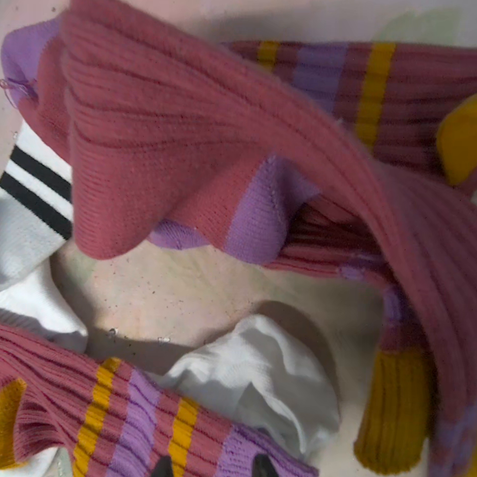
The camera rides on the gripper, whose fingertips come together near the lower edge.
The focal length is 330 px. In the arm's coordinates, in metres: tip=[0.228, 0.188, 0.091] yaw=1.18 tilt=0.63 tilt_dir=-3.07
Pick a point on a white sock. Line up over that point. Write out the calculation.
White sock: at (254, 375)
Spot straight below the gripper: (248, 406)
Error right in the picture ~ 0.003 m
Error up in the picture ~ 0.013 m
Picture right, in the arm's axes = (cos(yaw), sin(yaw)) = (cos(1.18), sin(1.18)) = (0.381, 0.925)
Picture up, in the arm's axes = (-sin(yaw), cos(yaw)) = (-0.925, 0.381)
Move = error right * picture right + error up * picture up = 0.003 * (0.381, 0.925) + 0.013 * (-0.925, 0.381) = (-0.011, 0.008) m
Goal = tip + move = (0.228, 0.188) + (-0.011, 0.008) = (0.217, 0.196) m
Distance to move = sqrt((-0.011)**2 + 0.008**2) = 0.014 m
Lined up before the move (within 0.02 m)? 0.014 < 0.02, so yes
